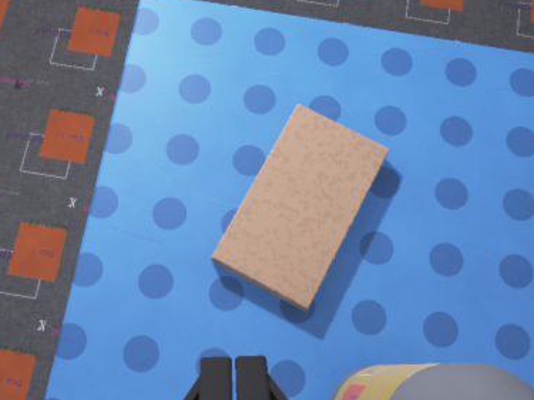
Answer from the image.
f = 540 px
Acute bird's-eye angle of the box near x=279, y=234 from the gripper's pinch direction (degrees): 60 deg
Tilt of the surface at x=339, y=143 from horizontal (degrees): 0 deg
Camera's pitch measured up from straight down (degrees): 18 deg
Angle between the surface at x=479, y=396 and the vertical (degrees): 27 deg
